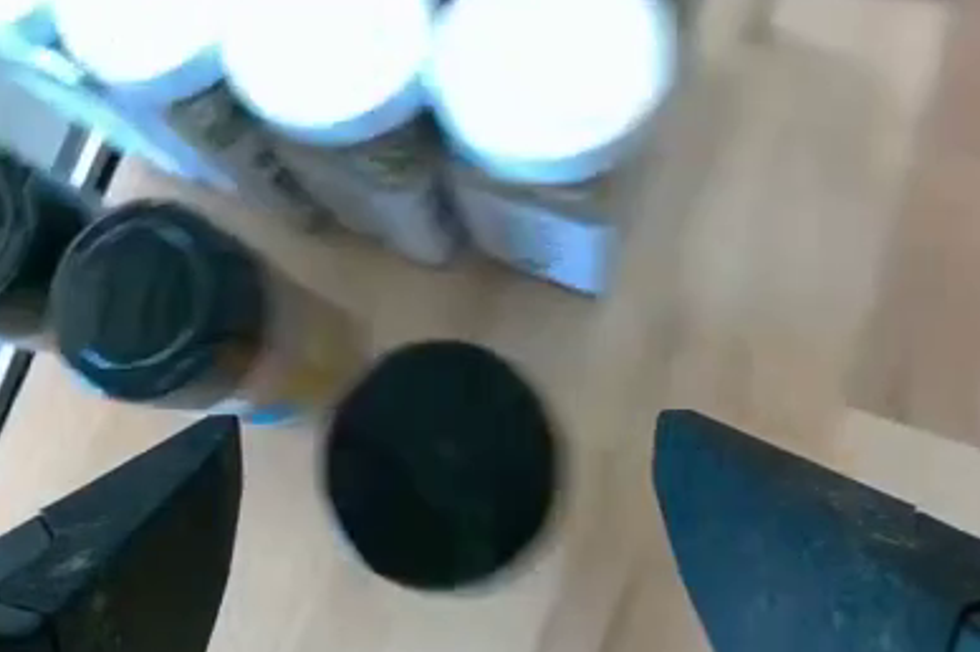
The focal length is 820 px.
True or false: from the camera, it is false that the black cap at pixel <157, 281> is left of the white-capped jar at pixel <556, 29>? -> False
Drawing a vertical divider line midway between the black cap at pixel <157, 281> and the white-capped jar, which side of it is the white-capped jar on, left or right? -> Right
